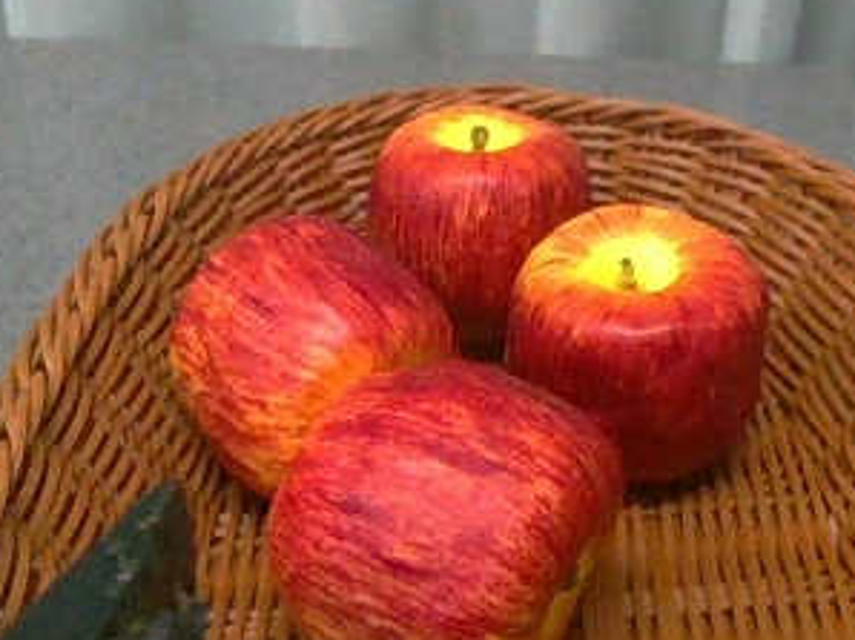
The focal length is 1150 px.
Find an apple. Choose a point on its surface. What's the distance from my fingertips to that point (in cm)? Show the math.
Where the fingertips would meet: pixel (538, 496), depth ≈ 10.2 cm
Apple: pixel (443, 518), depth ≈ 21.6 cm
Forward = object depth - fingertip depth = 21.6 - 10.2 = 11.4 cm
Right of the fingertips ≈ -0.8 cm
Down from the fingertips ≈ 2.8 cm
Straight-line distance = √(forward² + right² + down²) = √(11.4² + (-0.8)² + 2.8²) = 11.8 cm
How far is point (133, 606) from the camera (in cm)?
8.4
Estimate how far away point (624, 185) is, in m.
0.393
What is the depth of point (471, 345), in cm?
35.3
